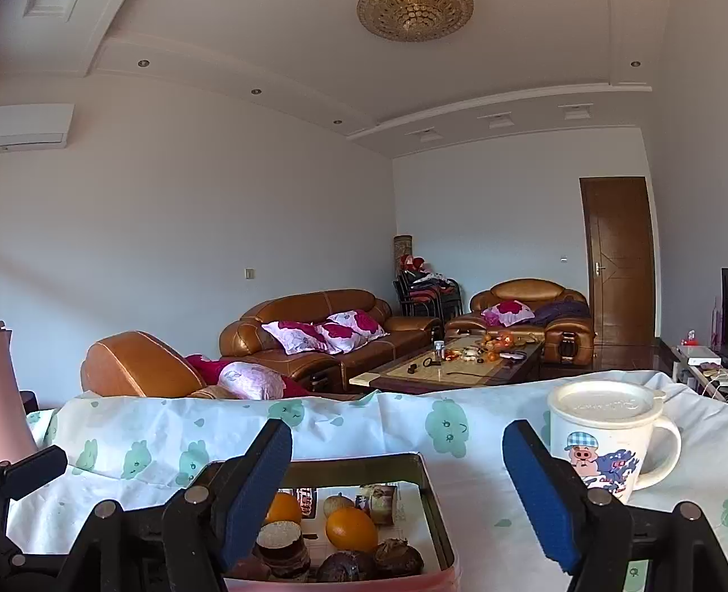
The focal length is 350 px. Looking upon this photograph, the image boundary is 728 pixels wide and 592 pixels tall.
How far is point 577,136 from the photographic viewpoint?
3.51 m

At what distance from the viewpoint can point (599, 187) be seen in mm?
3438

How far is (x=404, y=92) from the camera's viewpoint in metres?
3.21

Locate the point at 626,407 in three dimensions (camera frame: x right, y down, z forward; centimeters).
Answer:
(20.3, 8.2, 20.2)

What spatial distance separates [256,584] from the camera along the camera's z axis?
130mm

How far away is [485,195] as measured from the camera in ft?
14.02

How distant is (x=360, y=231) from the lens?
4.34 m

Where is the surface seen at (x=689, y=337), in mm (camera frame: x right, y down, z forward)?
(2057, 195, 1464)

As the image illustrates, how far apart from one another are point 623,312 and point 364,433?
436.1cm

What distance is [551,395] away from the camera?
242mm

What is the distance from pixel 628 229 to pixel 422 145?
295.9 cm

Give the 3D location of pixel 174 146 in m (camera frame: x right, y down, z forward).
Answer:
(-1.603, -1.284, 2.408)

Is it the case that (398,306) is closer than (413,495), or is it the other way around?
(413,495)

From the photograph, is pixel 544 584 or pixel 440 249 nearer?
pixel 544 584

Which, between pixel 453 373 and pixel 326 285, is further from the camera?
pixel 326 285

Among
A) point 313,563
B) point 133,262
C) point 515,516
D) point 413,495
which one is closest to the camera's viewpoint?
point 313,563

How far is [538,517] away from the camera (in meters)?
0.07

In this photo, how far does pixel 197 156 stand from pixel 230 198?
51.8cm

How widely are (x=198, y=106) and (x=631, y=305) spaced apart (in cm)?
512.9

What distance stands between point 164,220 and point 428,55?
8.524 feet

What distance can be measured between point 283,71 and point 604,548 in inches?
134.02

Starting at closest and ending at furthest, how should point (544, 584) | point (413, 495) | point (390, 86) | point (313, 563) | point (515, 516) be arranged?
point (544, 584), point (313, 563), point (515, 516), point (413, 495), point (390, 86)

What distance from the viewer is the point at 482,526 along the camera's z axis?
21.6 cm
